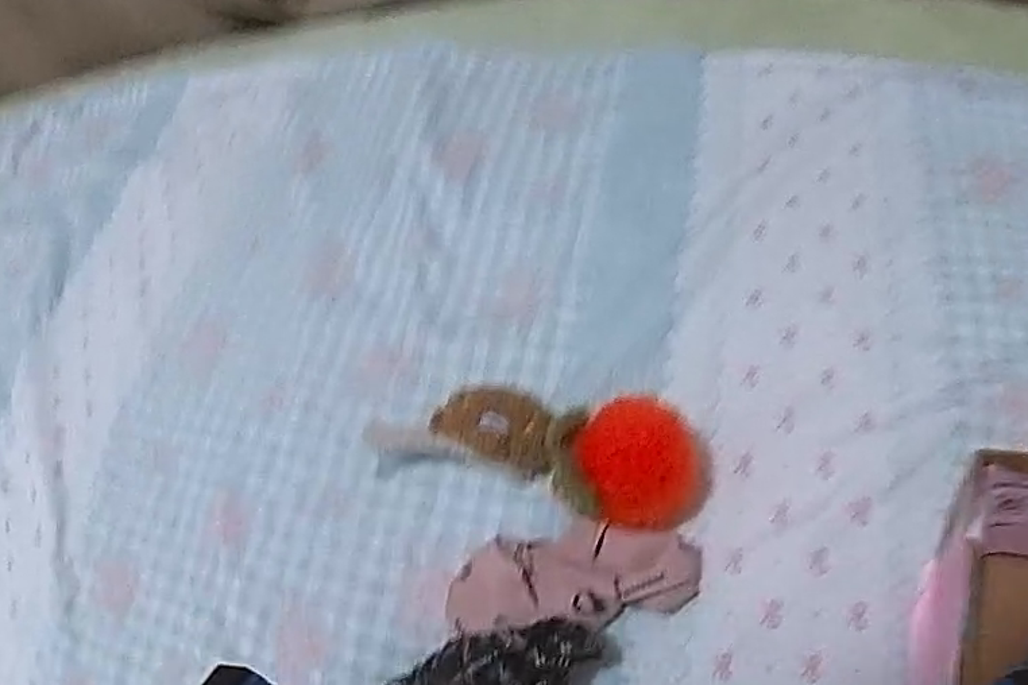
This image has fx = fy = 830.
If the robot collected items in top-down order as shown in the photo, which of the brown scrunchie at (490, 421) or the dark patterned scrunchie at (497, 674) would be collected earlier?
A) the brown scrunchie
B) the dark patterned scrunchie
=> A
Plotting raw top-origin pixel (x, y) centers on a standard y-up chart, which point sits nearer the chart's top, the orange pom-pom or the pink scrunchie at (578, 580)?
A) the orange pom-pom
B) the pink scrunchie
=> B
